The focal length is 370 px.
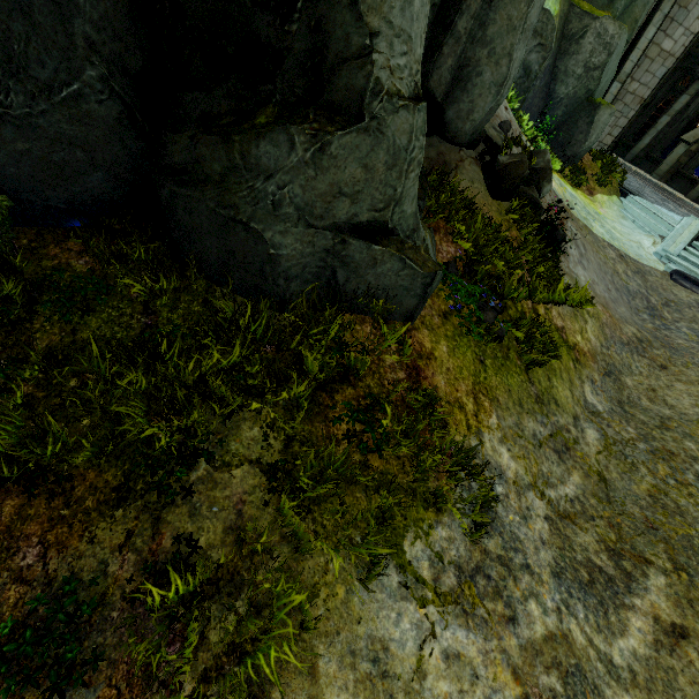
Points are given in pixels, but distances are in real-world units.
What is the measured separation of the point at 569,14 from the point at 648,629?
53.4 ft

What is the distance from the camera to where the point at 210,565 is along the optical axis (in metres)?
2.36

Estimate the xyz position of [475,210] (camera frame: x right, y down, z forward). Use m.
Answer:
(2.13, -2.35, 6.26)

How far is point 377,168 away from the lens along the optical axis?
133 inches

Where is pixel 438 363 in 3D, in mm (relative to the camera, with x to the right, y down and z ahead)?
(1088, 173, 4515)

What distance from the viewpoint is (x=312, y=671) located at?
7.74 feet

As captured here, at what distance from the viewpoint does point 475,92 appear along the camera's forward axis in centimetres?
599

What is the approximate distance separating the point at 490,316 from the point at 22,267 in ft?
17.8

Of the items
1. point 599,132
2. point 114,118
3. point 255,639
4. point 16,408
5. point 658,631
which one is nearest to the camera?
point 255,639

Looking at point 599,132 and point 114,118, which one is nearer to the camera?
point 114,118

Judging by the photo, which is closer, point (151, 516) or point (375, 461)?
point (151, 516)

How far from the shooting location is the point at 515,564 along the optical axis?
349 cm

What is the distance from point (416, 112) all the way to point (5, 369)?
13.3 feet

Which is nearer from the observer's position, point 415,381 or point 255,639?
point 255,639

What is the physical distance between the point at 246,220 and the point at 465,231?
12.8 ft

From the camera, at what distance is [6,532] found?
7.71ft

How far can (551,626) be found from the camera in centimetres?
321

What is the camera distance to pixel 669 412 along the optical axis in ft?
22.5

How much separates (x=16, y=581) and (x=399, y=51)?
4751 millimetres

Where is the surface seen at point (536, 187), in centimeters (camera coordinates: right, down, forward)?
(399, -345, 790)

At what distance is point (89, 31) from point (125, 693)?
465 cm

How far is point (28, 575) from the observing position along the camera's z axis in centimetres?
227

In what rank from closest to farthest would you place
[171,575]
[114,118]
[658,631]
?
[171,575], [114,118], [658,631]
